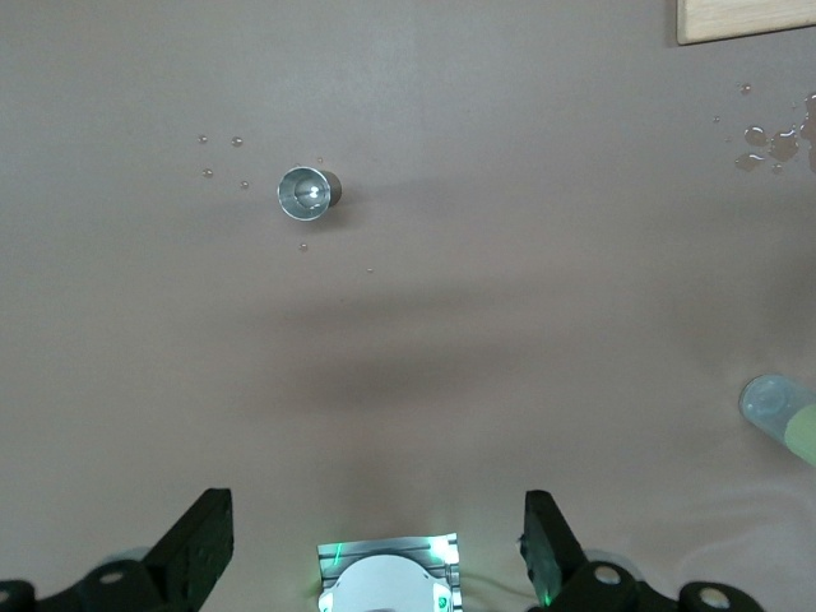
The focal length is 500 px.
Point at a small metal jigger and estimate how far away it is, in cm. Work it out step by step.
Location: (309, 193)
Edge pixels: (309, 167), (309, 221)
Apparent span = 221 - 167 = 54 px
Real span ~ 4.8 cm
Depth = focal length * real span / apparent span = 500 * 4.8 / 54 = 44.4 cm
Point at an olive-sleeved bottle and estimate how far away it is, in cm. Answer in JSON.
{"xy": [784, 413], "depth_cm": 58.7}
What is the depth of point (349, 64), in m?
0.52
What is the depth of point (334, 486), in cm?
66.0
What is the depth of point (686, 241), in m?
0.59
